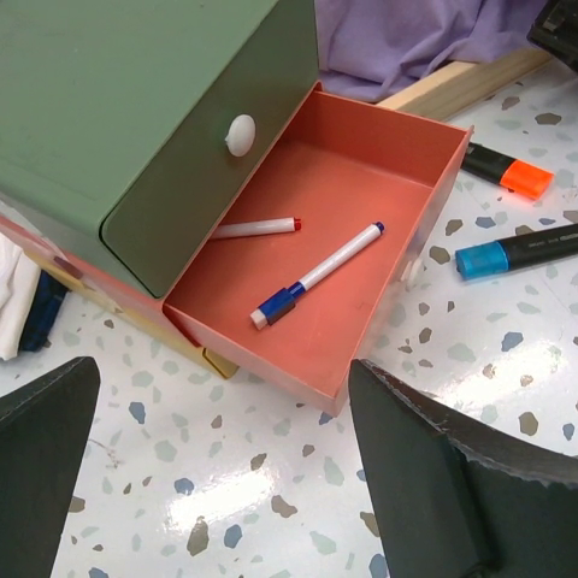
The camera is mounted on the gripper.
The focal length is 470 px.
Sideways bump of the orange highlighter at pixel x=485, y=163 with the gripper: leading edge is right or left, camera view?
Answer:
Right
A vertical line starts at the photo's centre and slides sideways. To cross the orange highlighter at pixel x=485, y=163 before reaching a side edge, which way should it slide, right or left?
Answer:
Right
